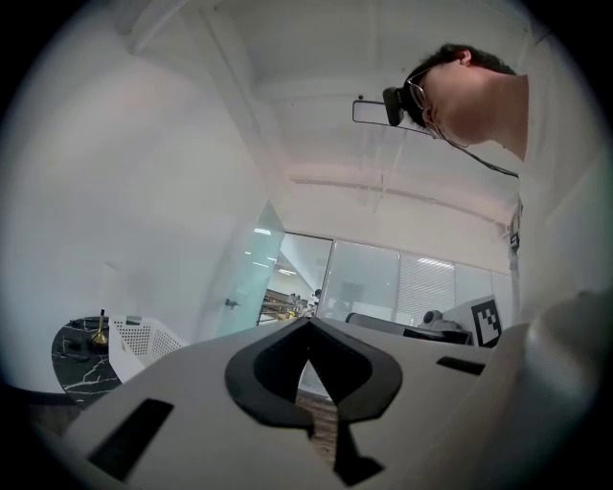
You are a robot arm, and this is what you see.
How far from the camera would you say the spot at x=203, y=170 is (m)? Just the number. 0.94
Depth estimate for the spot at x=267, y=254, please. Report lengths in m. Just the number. 2.10
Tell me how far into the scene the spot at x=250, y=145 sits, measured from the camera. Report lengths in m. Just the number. 1.54
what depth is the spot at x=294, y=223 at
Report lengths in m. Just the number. 2.46
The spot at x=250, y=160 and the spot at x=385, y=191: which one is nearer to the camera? spot at x=250, y=160
